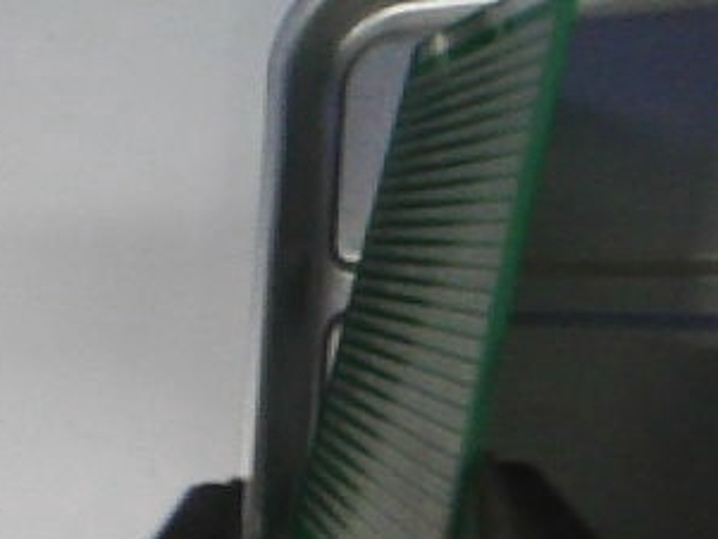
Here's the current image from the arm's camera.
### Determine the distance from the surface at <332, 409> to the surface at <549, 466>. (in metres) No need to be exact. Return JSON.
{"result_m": 0.03}

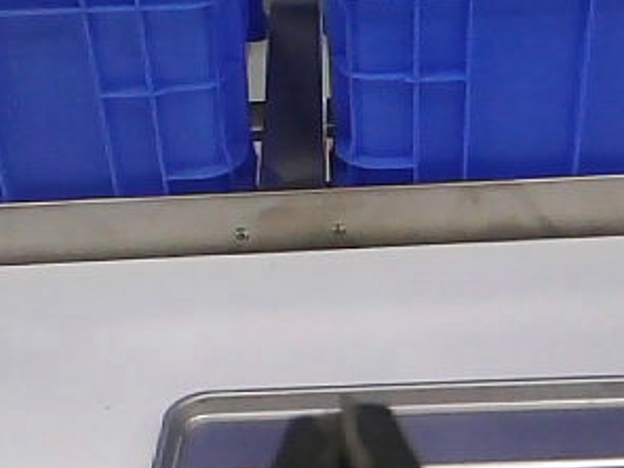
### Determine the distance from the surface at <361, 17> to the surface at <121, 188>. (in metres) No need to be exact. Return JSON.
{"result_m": 0.17}

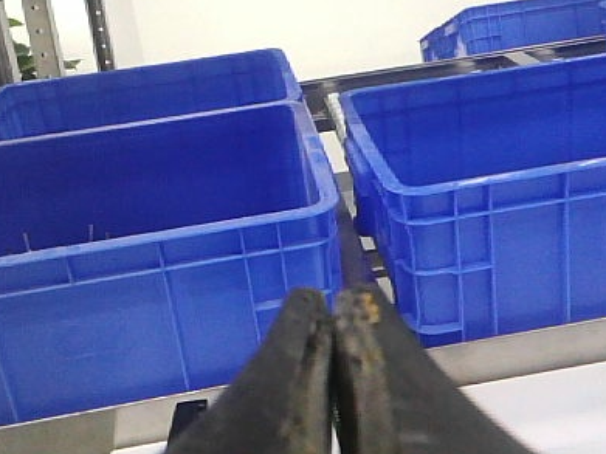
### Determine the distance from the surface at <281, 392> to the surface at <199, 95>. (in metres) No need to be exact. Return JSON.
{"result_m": 1.12}

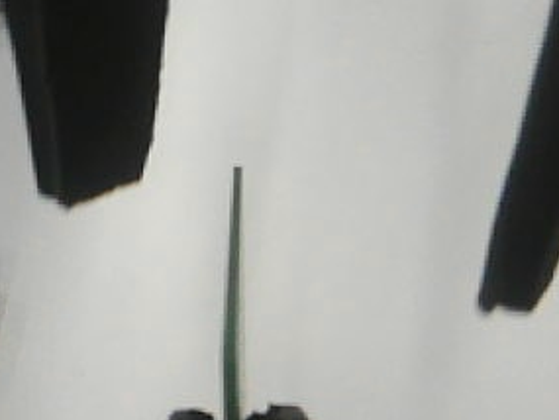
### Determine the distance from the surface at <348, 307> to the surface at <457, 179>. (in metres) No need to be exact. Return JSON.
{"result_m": 0.06}

